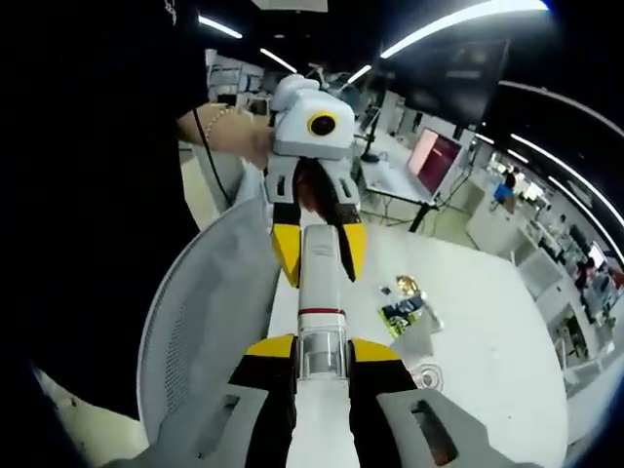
please estimate depth for the table at pixel (487, 321)
Tell me briefly.

46.4 cm or so.

At what distance from the camera does the jar at pixel (427, 375) appear? Tell me briefly.

Its depth is about 17.3 cm.

How far off is pixel (340, 371) from whoever took this picture? Tell me briefly.

The camera is 8.9 cm from pixel (340, 371).

Give me the depth of pixel (373, 242). Tell me briefly.

Roughly 62.2 cm from the viewpoint.

Work out how far pixel (443, 315) is from the camera's viewpoint. Tell me briefly.

It's about 45.5 cm away.

Work out how far the jar at pixel (427, 375) is from pixel (250, 243). Tell me briefly.

Roughly 35.2 cm.

